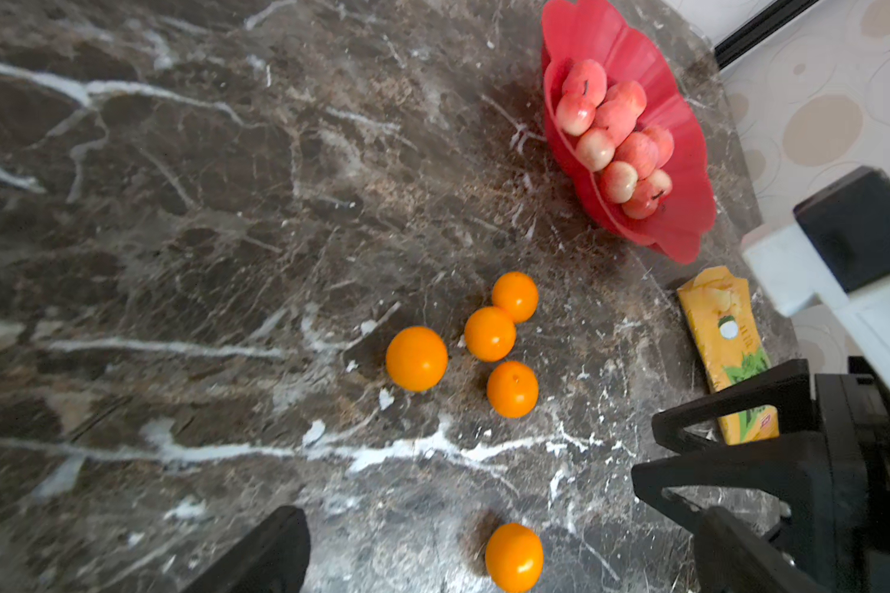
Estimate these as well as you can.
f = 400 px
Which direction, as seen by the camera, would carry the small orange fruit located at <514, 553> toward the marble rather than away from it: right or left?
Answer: Left.
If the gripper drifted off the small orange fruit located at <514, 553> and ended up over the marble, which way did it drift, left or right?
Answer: Left.
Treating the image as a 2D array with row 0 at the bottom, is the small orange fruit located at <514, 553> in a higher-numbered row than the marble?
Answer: No.
